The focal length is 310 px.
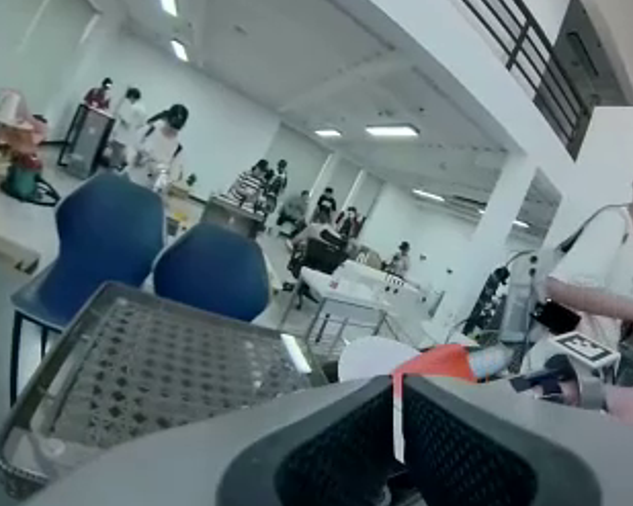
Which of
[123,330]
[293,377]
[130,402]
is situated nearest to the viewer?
[130,402]

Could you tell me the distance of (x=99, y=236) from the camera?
111.6 centimetres

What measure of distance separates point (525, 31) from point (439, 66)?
1.29 m

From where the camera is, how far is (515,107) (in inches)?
83.91

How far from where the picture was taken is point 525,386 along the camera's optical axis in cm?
23.1

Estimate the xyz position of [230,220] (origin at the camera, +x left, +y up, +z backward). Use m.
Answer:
(1.187, 0.437, -4.292)

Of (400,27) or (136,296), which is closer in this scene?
(136,296)

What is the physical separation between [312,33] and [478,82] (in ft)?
5.98

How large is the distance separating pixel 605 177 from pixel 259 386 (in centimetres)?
372.8

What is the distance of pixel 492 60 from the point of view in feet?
6.25

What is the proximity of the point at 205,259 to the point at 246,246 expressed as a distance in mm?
165

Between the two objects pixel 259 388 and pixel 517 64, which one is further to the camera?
pixel 517 64

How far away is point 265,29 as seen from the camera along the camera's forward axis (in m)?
3.16

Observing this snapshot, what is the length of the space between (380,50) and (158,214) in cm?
245.0

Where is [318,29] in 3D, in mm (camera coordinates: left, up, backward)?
(70, 2188, -2641)

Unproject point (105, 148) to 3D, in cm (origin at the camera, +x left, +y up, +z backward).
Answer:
(315.3, 143.9, -415.8)

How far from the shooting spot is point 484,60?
6.205ft

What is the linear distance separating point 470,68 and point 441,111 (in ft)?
3.94

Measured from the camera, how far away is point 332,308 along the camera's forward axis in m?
2.31

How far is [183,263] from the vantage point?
44.09 inches

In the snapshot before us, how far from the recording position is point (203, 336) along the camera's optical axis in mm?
819

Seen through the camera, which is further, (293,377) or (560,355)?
(293,377)

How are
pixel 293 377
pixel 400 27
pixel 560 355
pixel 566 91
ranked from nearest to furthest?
pixel 560 355, pixel 293 377, pixel 400 27, pixel 566 91
